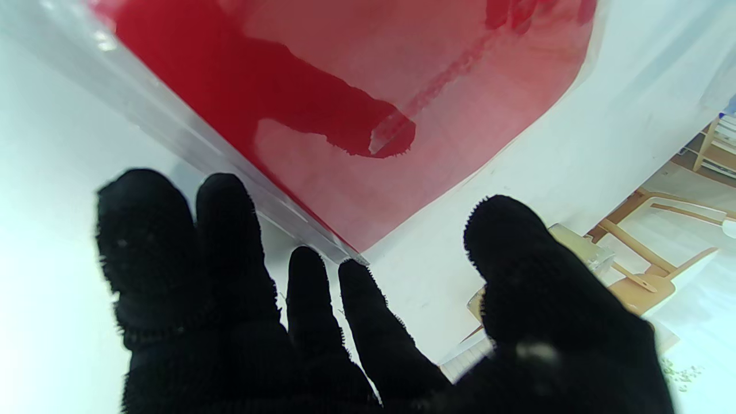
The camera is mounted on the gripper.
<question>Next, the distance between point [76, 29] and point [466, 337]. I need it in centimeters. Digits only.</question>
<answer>50.9</answer>
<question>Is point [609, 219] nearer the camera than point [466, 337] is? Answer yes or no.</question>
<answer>No.</answer>
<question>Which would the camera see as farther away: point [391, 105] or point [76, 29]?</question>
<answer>point [391, 105]</answer>
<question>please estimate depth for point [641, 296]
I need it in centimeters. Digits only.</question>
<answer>49.8</answer>
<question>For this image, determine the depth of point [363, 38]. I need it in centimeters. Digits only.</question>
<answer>10.3</answer>
